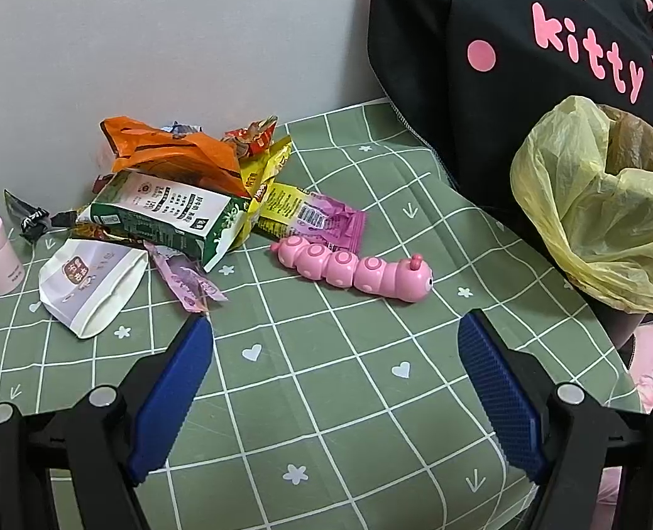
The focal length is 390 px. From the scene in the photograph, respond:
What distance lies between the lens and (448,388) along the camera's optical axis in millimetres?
250

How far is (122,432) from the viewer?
0.067 meters

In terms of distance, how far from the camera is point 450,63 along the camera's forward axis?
14.01 inches

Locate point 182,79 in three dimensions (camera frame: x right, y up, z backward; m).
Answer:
(-0.157, 0.195, -0.360)

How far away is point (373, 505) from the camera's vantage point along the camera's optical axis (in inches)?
7.32

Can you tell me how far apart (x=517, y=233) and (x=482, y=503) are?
0.876 ft

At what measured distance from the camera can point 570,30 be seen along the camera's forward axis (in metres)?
0.358

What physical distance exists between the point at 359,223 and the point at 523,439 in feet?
1.019

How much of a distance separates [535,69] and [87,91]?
50.3 centimetres

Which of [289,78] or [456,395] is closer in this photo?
[456,395]

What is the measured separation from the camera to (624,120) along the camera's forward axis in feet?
1.035

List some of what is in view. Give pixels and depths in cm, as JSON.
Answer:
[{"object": "green checked table", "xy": [338, 422], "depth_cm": 23.0}, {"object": "pink caterpillar toy", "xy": [356, 269], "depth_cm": 31.9}, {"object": "yellow bag", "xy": [614, 210], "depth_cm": 24.3}, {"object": "orange bag", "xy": [173, 151], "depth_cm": 29.4}, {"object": "white pouch", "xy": [89, 281], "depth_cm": 28.4}, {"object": "green carton", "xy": [168, 216], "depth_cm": 32.5}]

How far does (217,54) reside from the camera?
35.8cm

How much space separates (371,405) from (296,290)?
12.4 centimetres

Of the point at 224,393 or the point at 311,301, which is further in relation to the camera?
the point at 311,301

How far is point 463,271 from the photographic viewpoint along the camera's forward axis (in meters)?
0.342

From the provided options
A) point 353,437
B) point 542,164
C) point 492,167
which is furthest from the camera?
point 492,167

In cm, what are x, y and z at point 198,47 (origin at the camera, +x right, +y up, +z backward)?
(-13.8, 22.6, -34.5)
